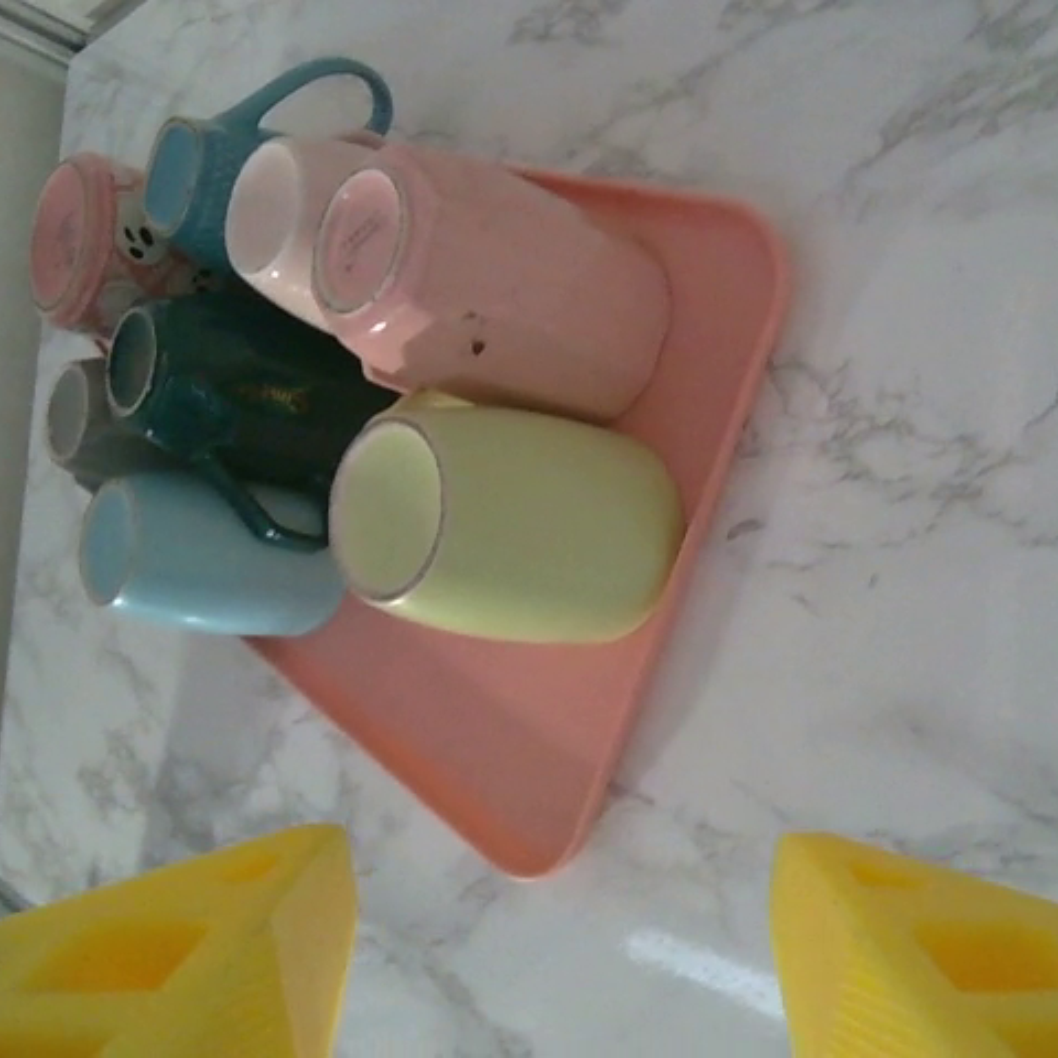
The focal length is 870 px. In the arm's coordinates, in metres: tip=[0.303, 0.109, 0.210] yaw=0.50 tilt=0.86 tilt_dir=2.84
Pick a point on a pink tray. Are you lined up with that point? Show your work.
Pink tray: pixel (501, 732)
Spot straight below the gripper: (1002, 741)
Error right in the image ≈ -0.192 m
Error up in the image ≈ -0.007 m
Image right, in the arm's axes = (cos(yaw), sin(yaw)) = (cos(0.50), sin(0.50)) = (0.878, 0.479)
Image up, in the arm's axes = (-sin(yaw), cos(yaw)) = (-0.479, 0.878)
Move = error right * image right + error up * image up = -0.192 * (0.878, 0.479) + (-0.007) * (-0.479, 0.878) = (-0.165, -0.098) m
Target = tip + move = (0.303, 0.109) + (-0.165, -0.098) = (0.138, 0.011) m
Length of the move = sqrt((-0.165)^2 + (-0.098)^2) = 0.192 m
Lined up (within 0.02 m)? 0.192 >= 0.02, so no
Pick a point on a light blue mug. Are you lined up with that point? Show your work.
Light blue mug: pixel (168, 556)
Spot straight below the gripper: (1002, 741)
Error right in the image ≈ -0.306 m
Error up in the image ≈ 0.068 m
Image right, in the arm's axes = (cos(yaw), sin(yaw)) = (cos(0.50), sin(0.50)) = (0.878, 0.479)
Image up, in the arm's axes = (-sin(yaw), cos(yaw)) = (-0.479, 0.878)
Move = error right * image right + error up * image up = -0.306 * (0.878, 0.479) + 0.068 * (-0.479, 0.878) = (-0.301, -0.087) m
Target = tip + move = (0.303, 0.109) + (-0.301, -0.087) = (0.002, 0.022) m
Length of the move = sqrt((-0.301)^2 + (-0.087)^2) = 0.313 m
Lined up (within 0.02 m)? 0.313 >= 0.02, so no
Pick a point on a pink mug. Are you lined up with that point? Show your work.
Pink mug: pixel (466, 281)
Spot straight below the gripper: (1002, 741)
Error right in the image ≈ -0.117 m
Error up in the image ≈ 0.137 m
Image right, in the arm's axes = (cos(yaw), sin(yaw)) = (cos(0.50), sin(0.50)) = (0.878, 0.479)
Image up, in the arm's axes = (-sin(yaw), cos(yaw)) = (-0.479, 0.878)
Move = error right * image right + error up * image up = -0.117 * (0.878, 0.479) + 0.137 * (-0.479, 0.878) = (-0.168, 0.064) m
Target = tip + move = (0.303, 0.109) + (-0.168, 0.064) = (0.135, 0.173) m
Length of the move = sqrt((-0.168)^2 + 0.064^2) = 0.180 m
Lined up (within 0.02 m)? 0.180 >= 0.02, so no
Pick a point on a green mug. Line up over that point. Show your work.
Green mug: pixel (252, 395)
Spot straight below the gripper: (1002, 741)
Error right in the image ≈ -0.267 m
Error up in the image ≈ 0.135 m
Image right, in the arm's axes = (cos(yaw), sin(yaw)) = (cos(0.50), sin(0.50)) = (0.878, 0.479)
Image up, in the arm's axes = (-sin(yaw), cos(yaw)) = (-0.479, 0.878)
Move = error right * image right + error up * image up = -0.267 * (0.878, 0.479) + 0.135 * (-0.479, 0.878) = (-0.299, -0.009) m
Target = tip + move = (0.303, 0.109) + (-0.299, -0.009) = (0.004, 0.100) m
Length of the move = sqrt((-0.299)^2 + (-0.009)^2) = 0.299 m
Lined up to begin with (within 0.02 m)? 0.299 >= 0.02, so no
